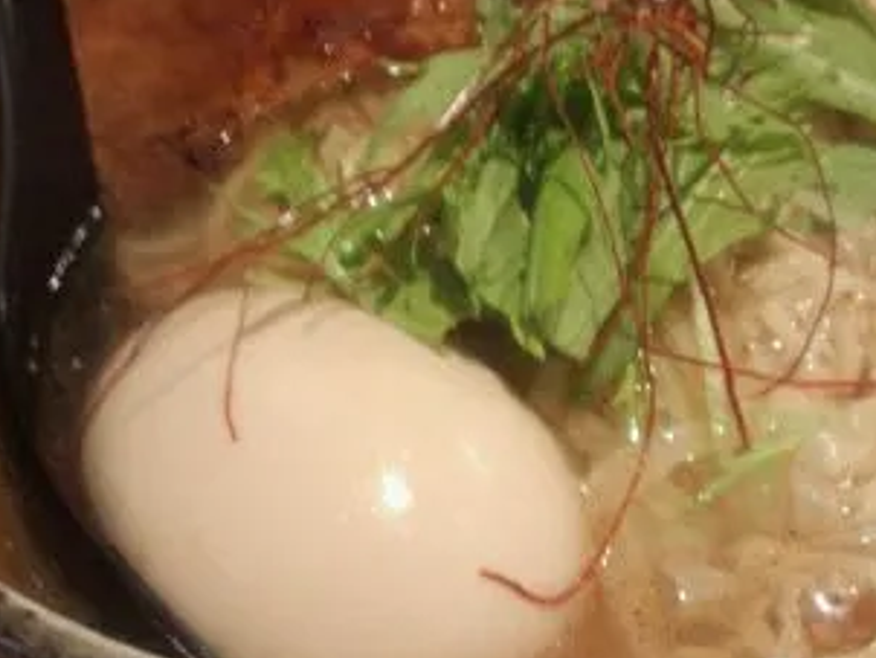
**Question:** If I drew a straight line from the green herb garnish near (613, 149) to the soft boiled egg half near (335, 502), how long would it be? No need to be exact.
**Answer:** I get 6 cm.

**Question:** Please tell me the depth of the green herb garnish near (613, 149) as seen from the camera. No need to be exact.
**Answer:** Around 35 cm.

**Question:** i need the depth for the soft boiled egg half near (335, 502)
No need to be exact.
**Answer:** Around 32 cm.

